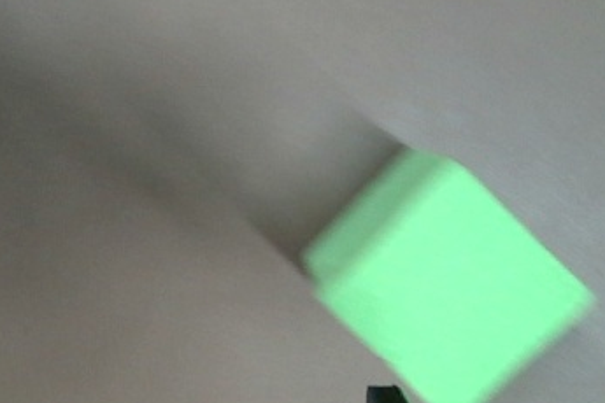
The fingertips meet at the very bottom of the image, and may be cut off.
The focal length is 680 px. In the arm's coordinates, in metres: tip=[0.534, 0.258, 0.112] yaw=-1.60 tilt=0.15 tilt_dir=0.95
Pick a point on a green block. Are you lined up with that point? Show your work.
Green block: pixel (428, 270)
Spot straight below the gripper: (219, 288)
Offset right in the image ≈ 0.071 m
Offset up in the image ≈ 0.021 m
Image right, in the arm's axes = (cos(yaw), sin(yaw)) = (cos(-1.60), sin(-1.60)) = (-0.029, -1.000)
Image up, in the arm's axes = (-sin(yaw), cos(yaw)) = (1.000, -0.029)
Move = offset right × image right + offset up × image up = 0.071 × (-0.029, -1.000) + 0.021 × (1.000, -0.029) = (0.019, -0.072) m
Target = tip + move = (0.534, 0.258) + (0.019, -0.072) = (0.553, 0.186) m
Distance to move = √(0.019² + (-0.072)²) = 0.074 m
Lined up (within 0.02 m)? 0.074 ≥ 0.02, so no
